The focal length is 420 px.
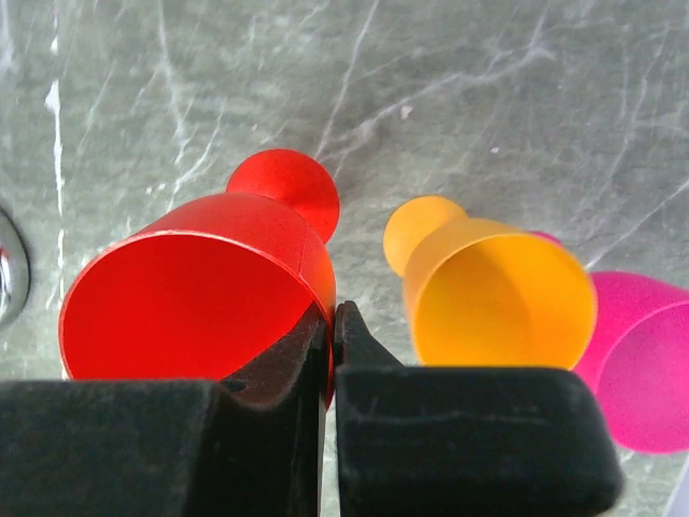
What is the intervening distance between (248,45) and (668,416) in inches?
13.64

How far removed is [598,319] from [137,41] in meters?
0.347

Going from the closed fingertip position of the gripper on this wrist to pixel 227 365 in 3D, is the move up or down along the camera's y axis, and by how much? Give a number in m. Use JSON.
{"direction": "down", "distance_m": 0.029}

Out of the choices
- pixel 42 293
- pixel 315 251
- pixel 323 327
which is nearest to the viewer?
pixel 323 327

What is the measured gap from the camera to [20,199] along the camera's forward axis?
329mm

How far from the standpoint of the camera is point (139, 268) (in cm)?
15.5

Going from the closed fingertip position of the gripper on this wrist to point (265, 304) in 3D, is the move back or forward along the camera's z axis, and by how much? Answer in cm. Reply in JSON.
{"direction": "forward", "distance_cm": 4.0}

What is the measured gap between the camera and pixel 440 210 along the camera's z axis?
34.0 centimetres

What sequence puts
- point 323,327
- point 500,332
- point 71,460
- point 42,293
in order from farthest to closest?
point 42,293 > point 500,332 > point 323,327 > point 71,460

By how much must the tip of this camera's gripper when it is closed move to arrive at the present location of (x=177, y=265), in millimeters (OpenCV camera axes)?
(-68, -13, 22)

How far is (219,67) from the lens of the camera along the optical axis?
1.012 feet

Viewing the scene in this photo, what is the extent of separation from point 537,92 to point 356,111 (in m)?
0.139

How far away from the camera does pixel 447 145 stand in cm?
32.9

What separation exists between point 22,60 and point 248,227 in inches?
11.97

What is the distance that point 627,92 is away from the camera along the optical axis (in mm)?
323

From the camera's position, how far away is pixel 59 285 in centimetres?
34.8

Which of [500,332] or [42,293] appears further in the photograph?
[42,293]

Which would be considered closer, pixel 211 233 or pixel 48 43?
pixel 211 233

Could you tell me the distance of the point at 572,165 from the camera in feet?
1.103

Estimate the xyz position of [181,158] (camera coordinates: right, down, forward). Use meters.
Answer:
(-0.132, -0.074, 0.325)

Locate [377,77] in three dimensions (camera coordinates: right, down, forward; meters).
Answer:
(0.018, -0.133, 0.314)

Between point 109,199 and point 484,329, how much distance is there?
295 mm

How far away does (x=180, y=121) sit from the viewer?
0.317 m

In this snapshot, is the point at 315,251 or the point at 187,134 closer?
the point at 315,251

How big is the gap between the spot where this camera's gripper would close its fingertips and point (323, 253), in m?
0.019

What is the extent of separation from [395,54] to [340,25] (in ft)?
0.147

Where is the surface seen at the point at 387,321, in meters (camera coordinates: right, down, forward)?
(0.030, 0.057, 0.366)
